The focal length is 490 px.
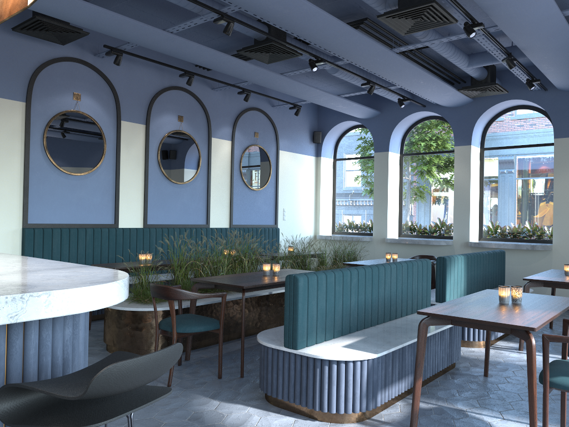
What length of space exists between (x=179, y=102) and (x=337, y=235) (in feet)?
14.3

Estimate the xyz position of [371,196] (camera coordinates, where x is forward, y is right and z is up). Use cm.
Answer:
(1042, 184, 36)

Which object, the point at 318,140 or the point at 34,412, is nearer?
the point at 34,412

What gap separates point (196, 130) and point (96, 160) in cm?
187

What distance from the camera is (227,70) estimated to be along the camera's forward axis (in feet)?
22.5

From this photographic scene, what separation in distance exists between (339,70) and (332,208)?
4107 millimetres

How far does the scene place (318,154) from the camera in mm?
10705

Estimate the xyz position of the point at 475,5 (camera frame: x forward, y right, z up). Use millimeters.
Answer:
(5853, 2274, 2465)

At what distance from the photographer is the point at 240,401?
3.57 meters

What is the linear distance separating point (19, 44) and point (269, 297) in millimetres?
4279

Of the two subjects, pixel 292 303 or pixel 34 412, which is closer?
pixel 34 412

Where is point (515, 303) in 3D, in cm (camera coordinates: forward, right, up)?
(351, 165, -64)

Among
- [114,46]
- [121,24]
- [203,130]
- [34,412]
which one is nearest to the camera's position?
[34,412]

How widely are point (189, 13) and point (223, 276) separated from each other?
3521 millimetres

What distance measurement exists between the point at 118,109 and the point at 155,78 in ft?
2.89

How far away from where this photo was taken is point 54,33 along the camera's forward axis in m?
5.70

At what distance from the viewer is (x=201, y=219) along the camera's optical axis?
8.21 meters

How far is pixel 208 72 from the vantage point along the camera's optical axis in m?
8.28

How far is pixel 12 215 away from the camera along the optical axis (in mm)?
5909

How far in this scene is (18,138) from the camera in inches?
234

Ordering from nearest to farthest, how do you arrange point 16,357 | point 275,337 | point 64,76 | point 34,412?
point 34,412 → point 16,357 → point 275,337 → point 64,76

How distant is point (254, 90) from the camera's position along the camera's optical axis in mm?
9165

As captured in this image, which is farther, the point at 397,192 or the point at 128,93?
the point at 397,192
